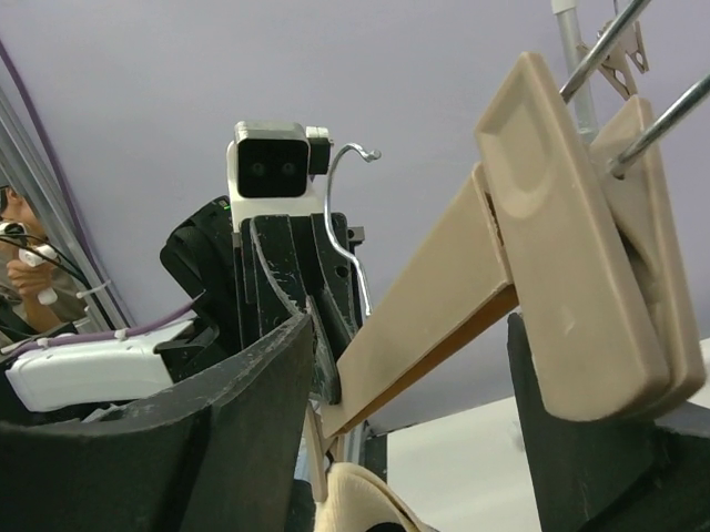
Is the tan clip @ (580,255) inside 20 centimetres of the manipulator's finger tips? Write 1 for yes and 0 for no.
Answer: 1
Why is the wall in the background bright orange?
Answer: It isn't; the wall is a pale purplish grey.
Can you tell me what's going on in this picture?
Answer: Dark gripper jaws are close to a beige plastic clip hanger with metal rods, with another robot arm carrying a camera behind it and part of a person at the left edge.
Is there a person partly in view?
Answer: Yes, at the left edge.
